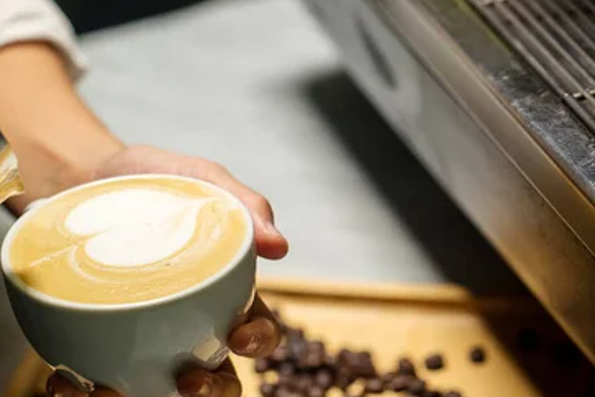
Sanity check: how long is the cup rim really, in mm? Leave out the unit. 104
Please tell me the depth of the cup rim as seen from the camera. I need it in mm. Leave out the unit. 619
Please compute the straight-line distance between the white ceramic cup near (138, 327) and the cup rim near (125, 305). I need it in mm. Leave out the unit. 13
